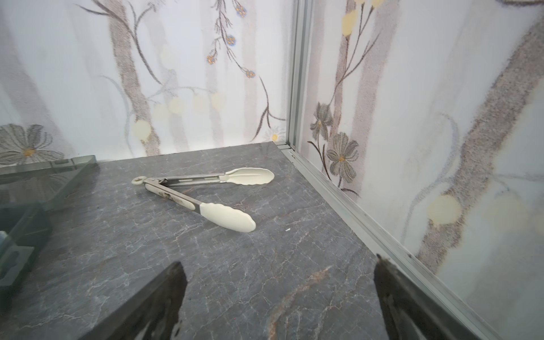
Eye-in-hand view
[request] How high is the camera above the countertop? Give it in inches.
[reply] 8.5
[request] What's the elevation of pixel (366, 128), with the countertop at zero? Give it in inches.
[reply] 4.2
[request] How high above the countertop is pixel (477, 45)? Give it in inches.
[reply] 9.2
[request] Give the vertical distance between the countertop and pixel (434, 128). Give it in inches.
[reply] 5.6
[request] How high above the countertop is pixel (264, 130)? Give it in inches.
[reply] 0.7
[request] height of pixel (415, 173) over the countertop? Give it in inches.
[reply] 3.0
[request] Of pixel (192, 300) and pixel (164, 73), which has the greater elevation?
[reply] pixel (164, 73)
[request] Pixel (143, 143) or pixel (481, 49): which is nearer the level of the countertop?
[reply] pixel (143, 143)
